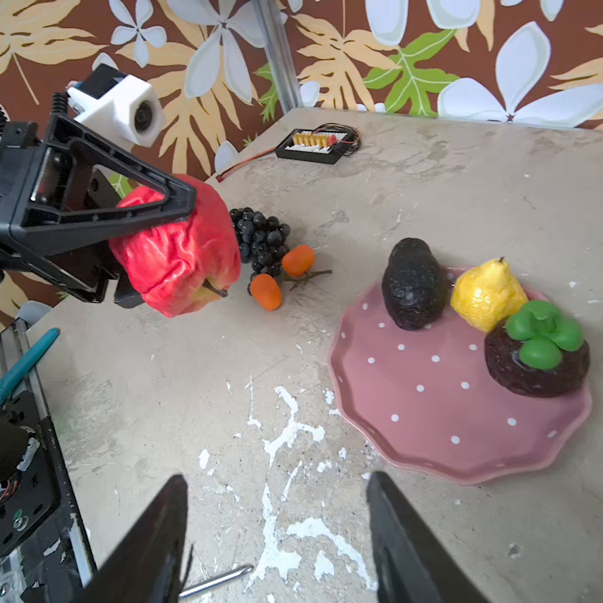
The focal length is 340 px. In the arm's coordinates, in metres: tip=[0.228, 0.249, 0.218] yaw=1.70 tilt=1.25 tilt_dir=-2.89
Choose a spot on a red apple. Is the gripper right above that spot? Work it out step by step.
Red apple: pixel (180, 261)
Going straight down, the gripper lands at: (372, 584)
Error right in the picture: about -0.048 m
Error up in the picture: about 0.105 m
Picture right, in the arm's axes = (cos(yaw), sin(yaw)) = (cos(1.70), sin(1.70)) = (-0.129, 0.992)
Picture up, in the arm's axes = (-sin(yaw), cos(yaw)) = (-0.992, -0.129)
Move = error right * picture right + error up * picture up = -0.048 * (-0.129, 0.992) + 0.105 * (-0.992, -0.129) = (-0.098, -0.061) m
Target = tip + move = (0.228, 0.249) + (-0.098, -0.061) = (0.130, 0.188) m
Distance to move = sqrt((-0.098)^2 + (-0.061)^2) = 0.115 m
Lined up (within 0.02 m)? 0.115 >= 0.02, so no
